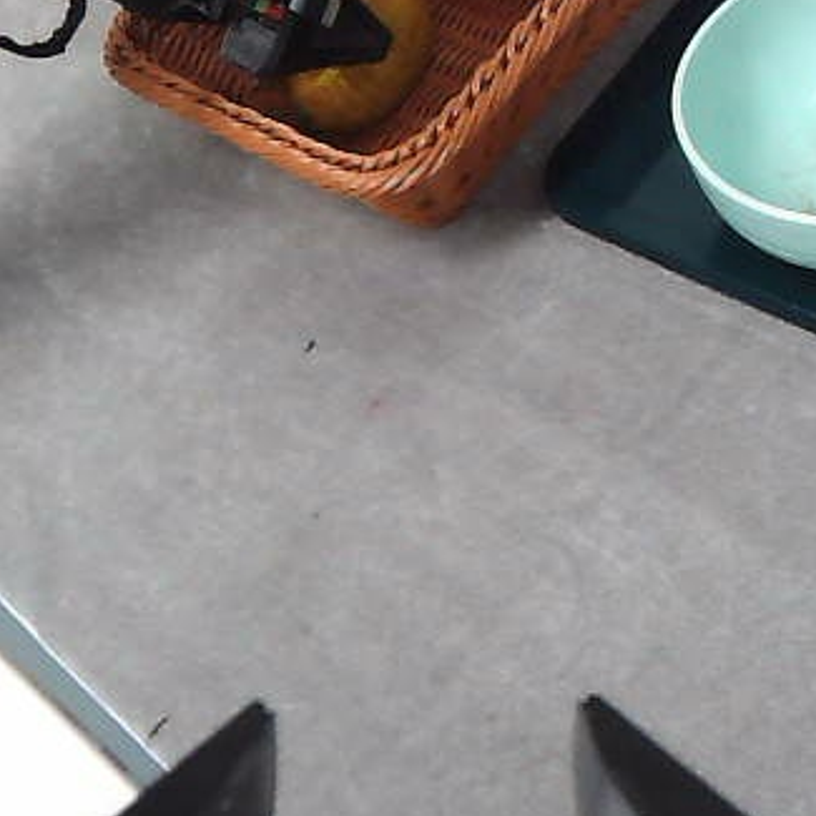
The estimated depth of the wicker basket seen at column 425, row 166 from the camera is fifteen inches.
